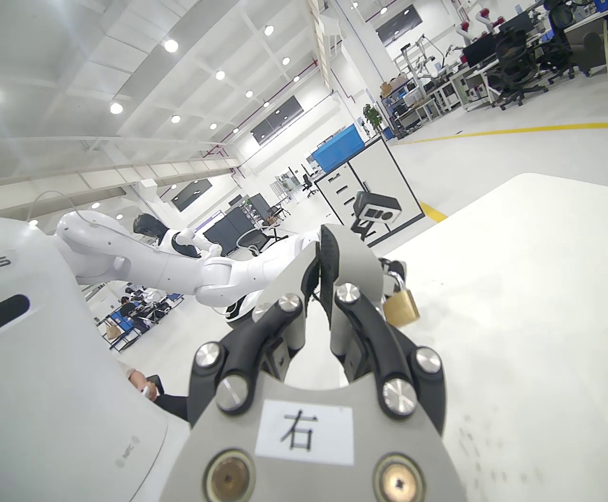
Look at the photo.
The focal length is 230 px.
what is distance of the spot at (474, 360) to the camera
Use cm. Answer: The depth is 30 centimetres.
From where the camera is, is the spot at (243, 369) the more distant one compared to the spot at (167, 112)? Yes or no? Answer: No.
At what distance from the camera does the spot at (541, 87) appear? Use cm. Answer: Around 304 centimetres.
